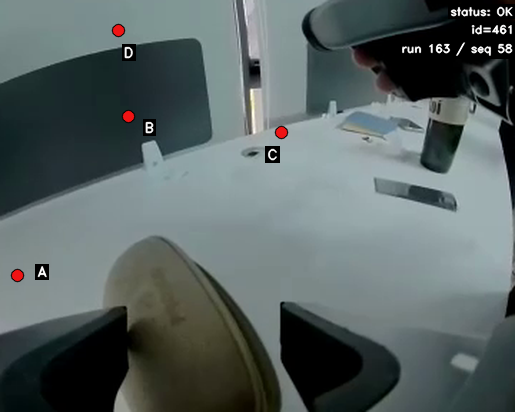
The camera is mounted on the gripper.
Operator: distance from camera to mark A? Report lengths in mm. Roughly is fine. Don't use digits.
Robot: one hundred sixty-eight millimetres
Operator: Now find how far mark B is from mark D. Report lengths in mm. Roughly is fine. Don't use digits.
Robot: two hundred ninety-eight millimetres
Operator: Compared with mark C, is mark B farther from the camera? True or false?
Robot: false
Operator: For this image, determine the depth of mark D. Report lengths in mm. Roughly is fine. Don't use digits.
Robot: three hundred eighty-eight millimetres
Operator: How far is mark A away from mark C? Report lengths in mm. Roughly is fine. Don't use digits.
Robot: six hundred fifty-nine millimetres
